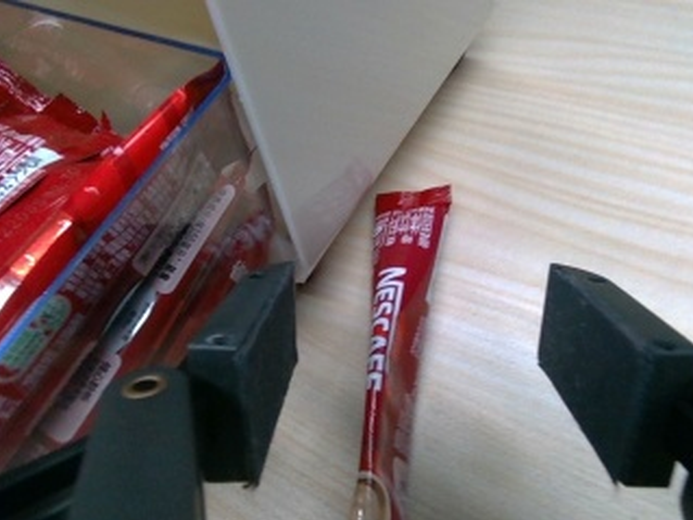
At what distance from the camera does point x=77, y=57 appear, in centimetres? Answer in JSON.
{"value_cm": 10.9}
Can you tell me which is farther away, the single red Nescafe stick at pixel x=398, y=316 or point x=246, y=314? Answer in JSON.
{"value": "single red Nescafe stick at pixel x=398, y=316"}
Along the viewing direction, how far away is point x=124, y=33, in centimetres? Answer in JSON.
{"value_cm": 9.2}
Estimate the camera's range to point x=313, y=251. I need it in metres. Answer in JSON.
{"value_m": 0.129}
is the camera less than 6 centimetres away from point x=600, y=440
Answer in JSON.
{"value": false}
